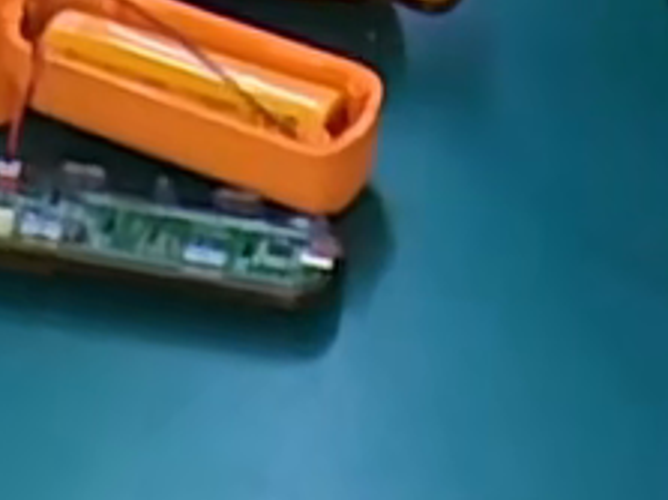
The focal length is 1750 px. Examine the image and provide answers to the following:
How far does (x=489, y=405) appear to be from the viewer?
1.155 ft

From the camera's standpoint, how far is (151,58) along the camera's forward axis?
0.392m

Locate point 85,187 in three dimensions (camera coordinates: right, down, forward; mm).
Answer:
(-55, -14, 387)

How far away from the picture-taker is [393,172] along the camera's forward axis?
404 mm

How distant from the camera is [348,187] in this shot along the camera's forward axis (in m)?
0.382

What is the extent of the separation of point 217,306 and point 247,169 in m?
0.033

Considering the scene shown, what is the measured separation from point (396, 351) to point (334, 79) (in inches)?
2.50

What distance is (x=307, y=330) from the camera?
0.369 m

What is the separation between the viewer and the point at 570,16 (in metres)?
0.444

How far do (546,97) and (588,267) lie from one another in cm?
6.0

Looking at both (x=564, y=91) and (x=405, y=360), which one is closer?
(x=405, y=360)

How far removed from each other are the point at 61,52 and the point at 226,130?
0.146 feet

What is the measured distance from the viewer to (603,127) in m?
0.418

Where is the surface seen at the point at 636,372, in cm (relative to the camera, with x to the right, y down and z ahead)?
(6.1, 2.5, 35.5)

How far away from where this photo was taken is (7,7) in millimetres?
390

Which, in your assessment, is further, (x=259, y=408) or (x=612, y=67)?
(x=612, y=67)

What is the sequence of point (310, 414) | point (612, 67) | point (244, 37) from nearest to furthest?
point (310, 414)
point (244, 37)
point (612, 67)

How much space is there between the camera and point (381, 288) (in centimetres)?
37.9

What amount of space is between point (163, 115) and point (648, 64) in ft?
0.412

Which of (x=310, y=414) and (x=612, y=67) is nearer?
(x=310, y=414)

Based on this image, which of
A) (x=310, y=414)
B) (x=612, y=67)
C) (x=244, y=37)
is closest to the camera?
(x=310, y=414)

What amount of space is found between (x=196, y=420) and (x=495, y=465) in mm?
61

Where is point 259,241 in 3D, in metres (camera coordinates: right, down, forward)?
(-0.016, -0.002, 0.374)
